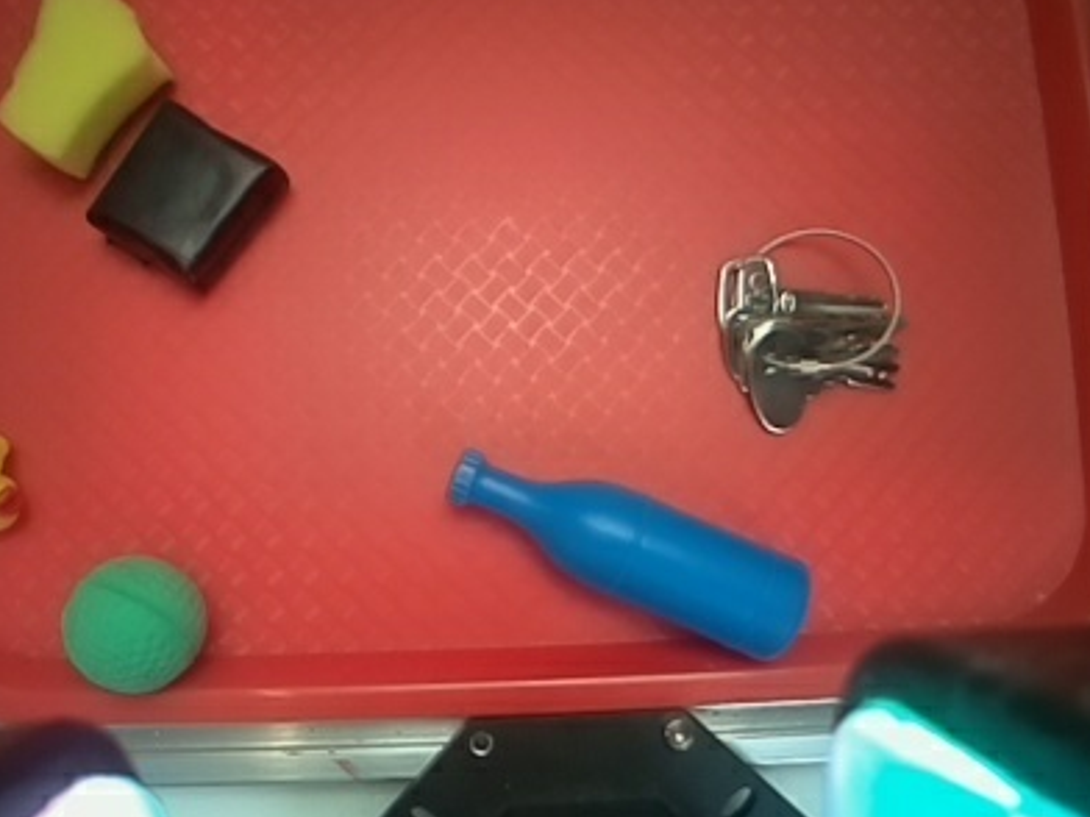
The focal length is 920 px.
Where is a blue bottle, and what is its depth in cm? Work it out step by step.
Location: (629, 548)
Endpoints: (455, 476), (802, 620)
Apparent span = sqrt((802 - 455)**2 + (620 - 476)**2) = 376 px
Actual span ~ 11.2 cm
Depth = focal length * actual span / apparent span = 920 * 11.2 / 376 = 27.4 cm
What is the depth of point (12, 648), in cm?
29.0
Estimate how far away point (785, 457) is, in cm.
29.7
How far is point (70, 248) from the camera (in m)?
0.299
